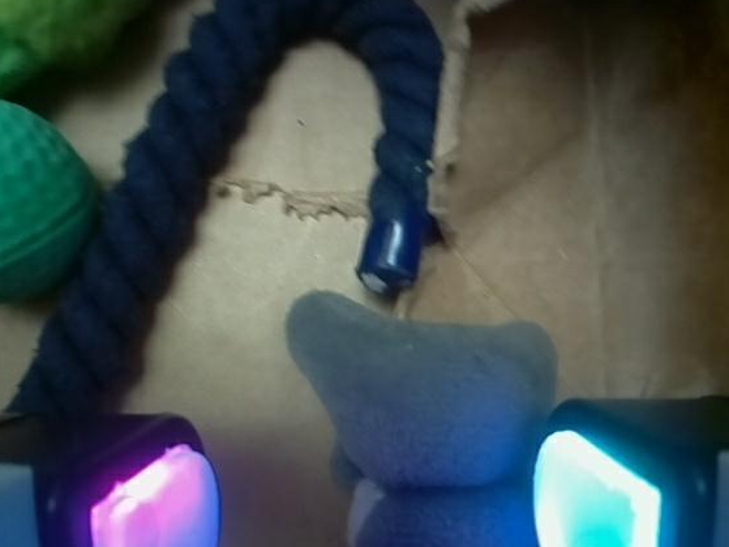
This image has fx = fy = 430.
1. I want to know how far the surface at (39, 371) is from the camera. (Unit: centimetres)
8.0
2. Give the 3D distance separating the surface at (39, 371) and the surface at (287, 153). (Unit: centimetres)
7.1
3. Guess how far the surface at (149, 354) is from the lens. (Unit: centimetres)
9.7
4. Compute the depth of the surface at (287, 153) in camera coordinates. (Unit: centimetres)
10.5
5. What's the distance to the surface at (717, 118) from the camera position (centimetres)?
9.2
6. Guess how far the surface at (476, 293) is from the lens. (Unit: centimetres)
10.4
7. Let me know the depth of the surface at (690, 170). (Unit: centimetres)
9.6
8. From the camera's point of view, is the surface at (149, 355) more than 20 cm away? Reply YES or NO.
NO.
